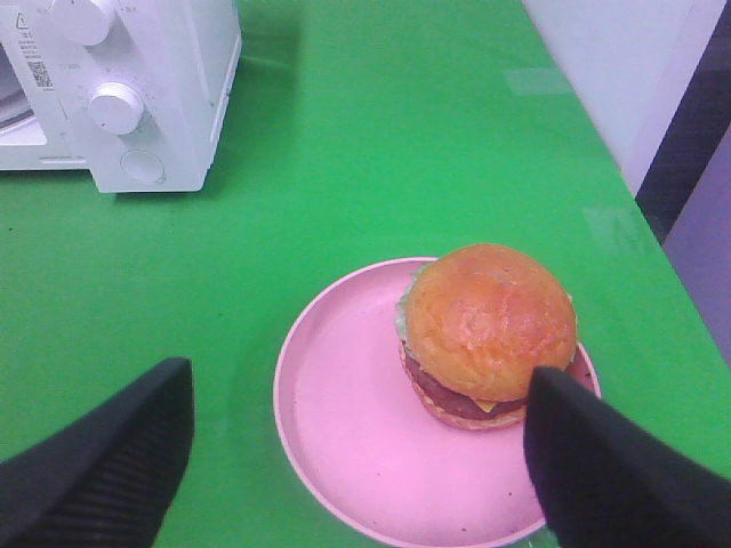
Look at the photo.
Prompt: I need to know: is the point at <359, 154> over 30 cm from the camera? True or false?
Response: True

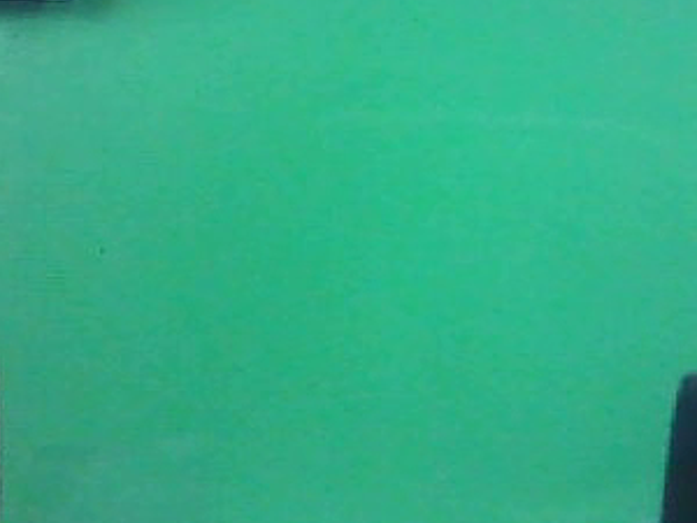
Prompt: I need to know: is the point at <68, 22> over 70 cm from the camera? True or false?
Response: False

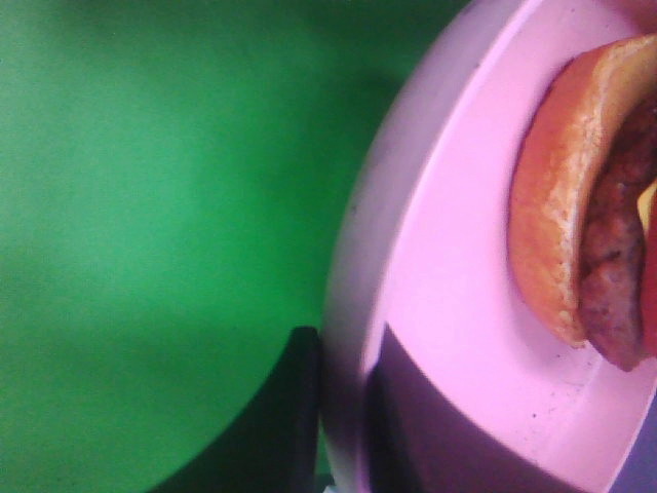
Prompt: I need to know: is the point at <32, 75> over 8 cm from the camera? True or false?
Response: True

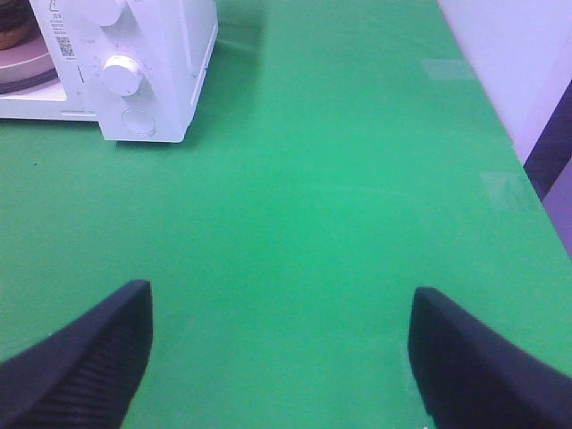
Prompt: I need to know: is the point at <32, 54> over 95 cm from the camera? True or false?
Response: False

